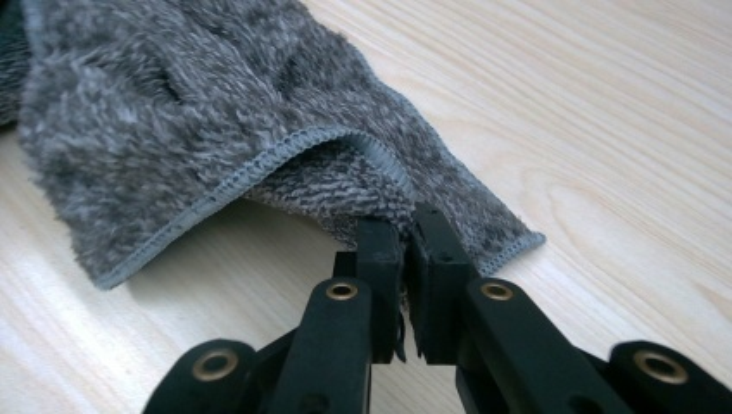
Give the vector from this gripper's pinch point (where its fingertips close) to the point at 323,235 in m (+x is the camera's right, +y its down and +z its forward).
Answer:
(-0.026, 0.005, 0.042)

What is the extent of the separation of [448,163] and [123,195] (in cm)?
11.6

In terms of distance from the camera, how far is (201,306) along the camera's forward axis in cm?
13.9

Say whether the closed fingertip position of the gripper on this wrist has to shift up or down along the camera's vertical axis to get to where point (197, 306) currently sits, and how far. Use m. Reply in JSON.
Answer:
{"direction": "down", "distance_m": 0.030}

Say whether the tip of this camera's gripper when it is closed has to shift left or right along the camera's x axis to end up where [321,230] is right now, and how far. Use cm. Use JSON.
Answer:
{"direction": "left", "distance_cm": 2.7}

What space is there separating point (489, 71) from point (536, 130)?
0.043 meters

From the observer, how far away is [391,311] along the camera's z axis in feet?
0.256

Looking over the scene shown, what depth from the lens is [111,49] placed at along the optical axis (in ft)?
0.419

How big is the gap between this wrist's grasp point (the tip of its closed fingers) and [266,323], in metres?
0.063

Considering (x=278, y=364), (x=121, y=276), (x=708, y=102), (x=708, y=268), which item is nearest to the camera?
(x=278, y=364)

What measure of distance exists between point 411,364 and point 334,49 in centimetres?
13.4

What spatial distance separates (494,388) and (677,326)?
0.130 metres

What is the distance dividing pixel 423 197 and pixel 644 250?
0.106 metres

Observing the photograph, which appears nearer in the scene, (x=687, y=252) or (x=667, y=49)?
(x=687, y=252)

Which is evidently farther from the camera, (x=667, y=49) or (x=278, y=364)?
(x=667, y=49)

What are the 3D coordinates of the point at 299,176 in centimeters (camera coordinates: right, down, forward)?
(-1.7, -0.8, 9.9)

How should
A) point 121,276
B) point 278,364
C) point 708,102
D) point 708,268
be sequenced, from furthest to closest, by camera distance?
point 708,102
point 708,268
point 121,276
point 278,364

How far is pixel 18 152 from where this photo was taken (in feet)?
0.533

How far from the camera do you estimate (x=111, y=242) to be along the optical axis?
0.315ft

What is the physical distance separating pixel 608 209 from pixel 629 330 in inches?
2.08

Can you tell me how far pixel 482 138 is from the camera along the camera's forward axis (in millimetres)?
181

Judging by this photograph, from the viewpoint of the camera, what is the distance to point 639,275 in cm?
15.5

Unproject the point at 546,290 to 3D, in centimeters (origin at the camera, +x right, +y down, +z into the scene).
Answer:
(7.2, 3.4, 14.9)

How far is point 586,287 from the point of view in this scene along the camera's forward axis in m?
0.151

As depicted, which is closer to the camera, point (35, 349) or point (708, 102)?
point (35, 349)

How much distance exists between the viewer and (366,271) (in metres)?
0.078

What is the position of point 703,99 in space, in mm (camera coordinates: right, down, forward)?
(184, -59, 203)
